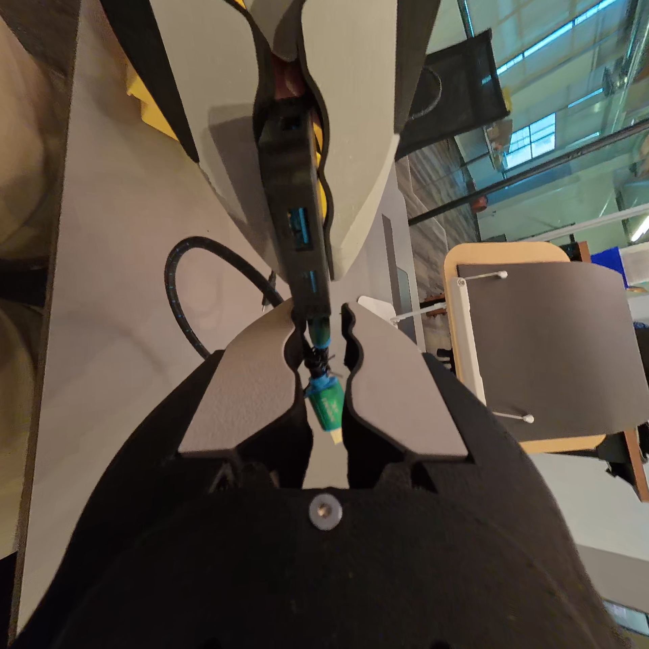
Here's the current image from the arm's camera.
**Work out how far the surface at [323, 416] is from the camera's viewpoint.
A) 13.4 centimetres
B) 6.9 centimetres**
A)

**is the surface at [235, 182] more distant from the lens than the surface at [119, 467]
A) No
B) Yes**
B)

**In this picture, how far from the camera is the surface at [529, 72]?
A) 1473.0 centimetres
B) 829.4 centimetres
C) 263.0 centimetres
D) 467.0 centimetres**
D)

